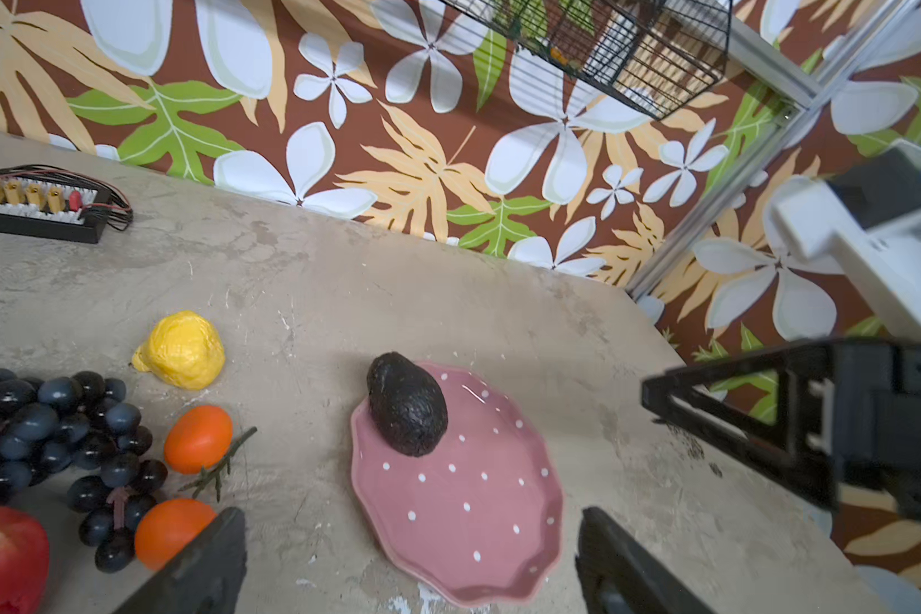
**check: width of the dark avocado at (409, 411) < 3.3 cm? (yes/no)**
no

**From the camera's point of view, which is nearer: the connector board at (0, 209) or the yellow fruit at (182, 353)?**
the yellow fruit

